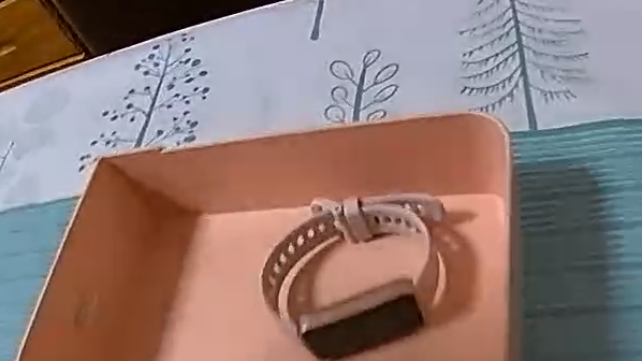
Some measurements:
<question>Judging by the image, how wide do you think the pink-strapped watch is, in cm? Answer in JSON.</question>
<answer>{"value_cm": 7.1}</answer>
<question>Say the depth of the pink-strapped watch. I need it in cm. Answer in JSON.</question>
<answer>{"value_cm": 22.0}</answer>
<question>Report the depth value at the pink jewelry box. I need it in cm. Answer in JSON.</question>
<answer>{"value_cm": 27.4}</answer>
